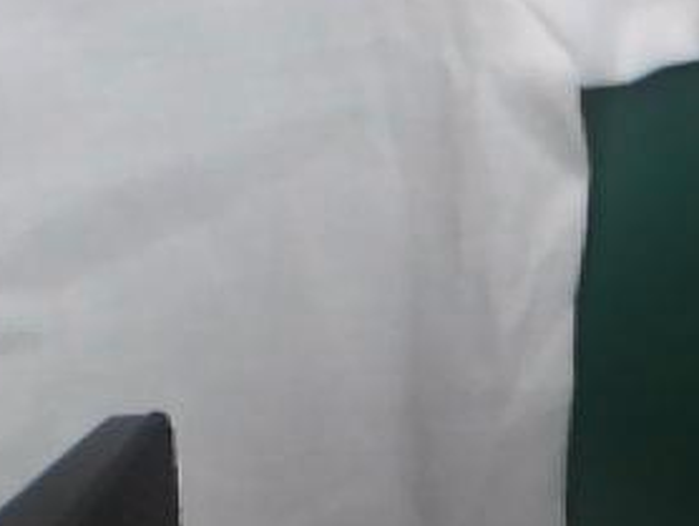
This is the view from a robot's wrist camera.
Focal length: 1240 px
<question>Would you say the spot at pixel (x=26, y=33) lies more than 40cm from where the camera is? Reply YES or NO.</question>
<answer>NO</answer>
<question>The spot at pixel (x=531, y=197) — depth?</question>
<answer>15.2cm</answer>
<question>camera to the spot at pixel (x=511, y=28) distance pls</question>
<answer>15.0cm</answer>
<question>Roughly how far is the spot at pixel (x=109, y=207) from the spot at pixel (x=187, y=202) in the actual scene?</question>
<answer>1.1cm</answer>
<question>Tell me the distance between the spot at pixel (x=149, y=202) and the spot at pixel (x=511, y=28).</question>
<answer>5.3cm</answer>
